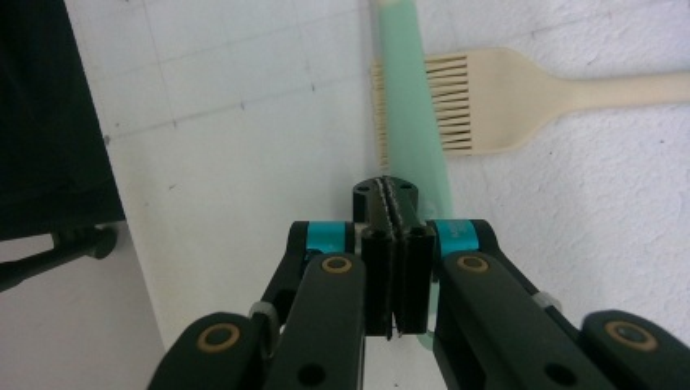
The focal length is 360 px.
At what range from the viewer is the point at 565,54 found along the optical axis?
0.11 m

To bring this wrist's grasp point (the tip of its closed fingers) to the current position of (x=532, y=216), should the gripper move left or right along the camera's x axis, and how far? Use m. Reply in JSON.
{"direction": "right", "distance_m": 0.051}

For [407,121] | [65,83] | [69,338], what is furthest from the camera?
[69,338]

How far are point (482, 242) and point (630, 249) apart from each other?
0.07 meters

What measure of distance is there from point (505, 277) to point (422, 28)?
3.20 inches

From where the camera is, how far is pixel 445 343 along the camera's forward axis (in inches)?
2.88

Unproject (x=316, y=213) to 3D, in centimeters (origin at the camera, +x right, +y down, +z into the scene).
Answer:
(-0.9, 0.6, 11.7)

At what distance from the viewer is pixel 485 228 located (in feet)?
0.27

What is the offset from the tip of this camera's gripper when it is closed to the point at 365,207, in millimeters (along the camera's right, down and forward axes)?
(-4, -3, -24)

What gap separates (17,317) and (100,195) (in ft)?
2.48

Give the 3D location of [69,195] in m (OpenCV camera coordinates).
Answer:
(-0.253, 0.001, 0.322)

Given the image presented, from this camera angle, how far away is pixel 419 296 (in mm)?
78

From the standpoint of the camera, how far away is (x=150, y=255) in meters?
0.12

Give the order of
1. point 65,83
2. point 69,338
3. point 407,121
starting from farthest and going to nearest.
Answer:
1. point 69,338
2. point 65,83
3. point 407,121

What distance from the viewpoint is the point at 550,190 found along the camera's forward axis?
0.368 feet

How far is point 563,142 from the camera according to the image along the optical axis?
0.11 metres

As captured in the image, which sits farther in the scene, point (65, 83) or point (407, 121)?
point (65, 83)

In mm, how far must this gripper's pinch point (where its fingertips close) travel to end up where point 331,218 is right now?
14

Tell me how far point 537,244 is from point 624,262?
0.03 m

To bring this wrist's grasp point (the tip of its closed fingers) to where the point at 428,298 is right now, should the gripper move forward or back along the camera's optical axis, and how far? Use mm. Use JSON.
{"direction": "back", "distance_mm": 33}

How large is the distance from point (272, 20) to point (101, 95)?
6.3cm

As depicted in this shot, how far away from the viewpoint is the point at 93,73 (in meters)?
0.12

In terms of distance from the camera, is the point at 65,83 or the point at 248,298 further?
the point at 65,83

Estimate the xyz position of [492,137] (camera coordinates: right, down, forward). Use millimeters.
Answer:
(44, -17, 106)

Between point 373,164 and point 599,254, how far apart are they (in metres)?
0.08

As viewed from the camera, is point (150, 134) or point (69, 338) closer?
point (150, 134)

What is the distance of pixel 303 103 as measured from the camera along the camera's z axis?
114 mm
